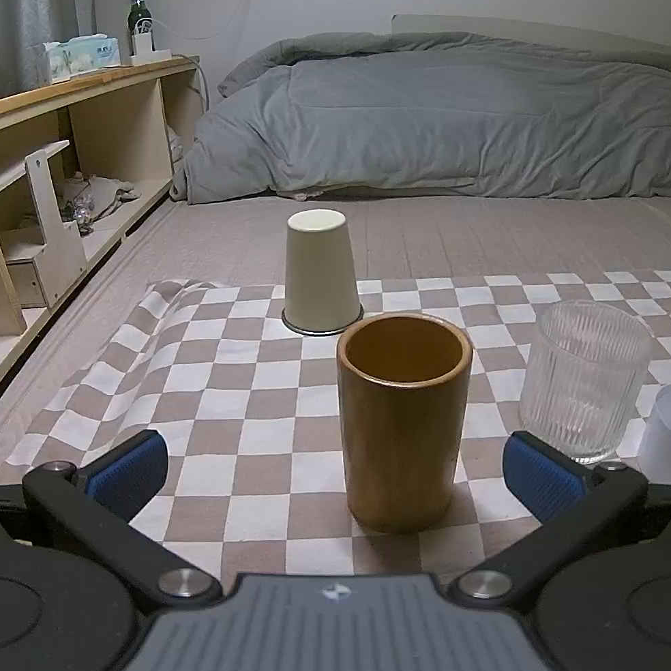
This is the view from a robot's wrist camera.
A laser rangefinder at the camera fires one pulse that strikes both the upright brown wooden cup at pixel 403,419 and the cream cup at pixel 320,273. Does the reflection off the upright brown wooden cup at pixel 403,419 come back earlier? yes
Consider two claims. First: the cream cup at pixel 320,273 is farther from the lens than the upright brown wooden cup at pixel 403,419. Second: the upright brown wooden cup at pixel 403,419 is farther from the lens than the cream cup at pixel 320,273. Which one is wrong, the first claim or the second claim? the second claim
